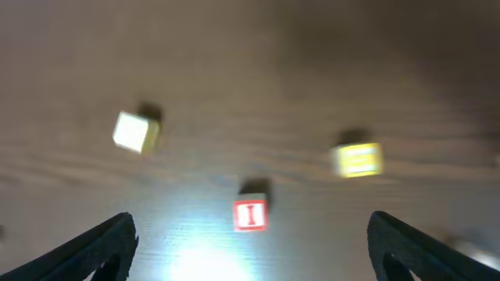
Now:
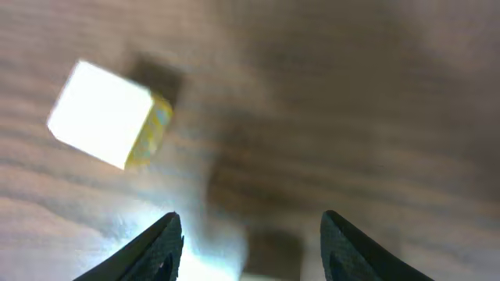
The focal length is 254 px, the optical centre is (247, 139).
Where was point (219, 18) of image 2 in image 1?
[172, 71]
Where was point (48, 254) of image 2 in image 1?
[111, 191]
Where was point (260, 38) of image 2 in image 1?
[193, 79]
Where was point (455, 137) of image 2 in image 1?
[295, 117]
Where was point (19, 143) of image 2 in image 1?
[90, 143]
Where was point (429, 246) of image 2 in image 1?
[284, 172]
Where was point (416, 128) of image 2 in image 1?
[275, 115]
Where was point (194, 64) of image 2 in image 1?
[163, 96]
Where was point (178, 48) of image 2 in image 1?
[154, 89]
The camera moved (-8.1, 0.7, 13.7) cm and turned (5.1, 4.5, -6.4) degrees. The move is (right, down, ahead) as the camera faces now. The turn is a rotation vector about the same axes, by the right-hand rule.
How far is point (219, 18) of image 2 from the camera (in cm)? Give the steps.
In image 1: (172, 71)
Lens distortion: small
Without the rotation = (172, 71) rotated by (-5.1, -4.5, 6.4) degrees = (159, 84)
Disparity in y = 84 - 18 = 66 px
Pixels from centre = 84 - 139 = -55 px
Depth = (focal length * move down - pixels from centre * move ahead) / disparity = (254 * 0.7 - (-55) * 13.7) / 66 = (177.8 - (-753.5)) / 66 = 931.3 / 66 = 14.1 cm
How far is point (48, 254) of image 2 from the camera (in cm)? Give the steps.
In image 1: (111, 191)
Lens distortion: small
Without the rotation = (111, 191) rotated by (-5.1, -4.5, 6.4) degrees = (74, 200)
Disparity in y = 200 - 254 = -54 px
Pixels from centre = 200 - 139 = 61 px
Depth = (focal length * move down - pixels from centre * move ahead) / disparity = (254 * 0.7 - 61 * 13.7) / (-54) = (177.8 - 835.7) / (-54) = -657.9 / (-54) = 12.2 cm
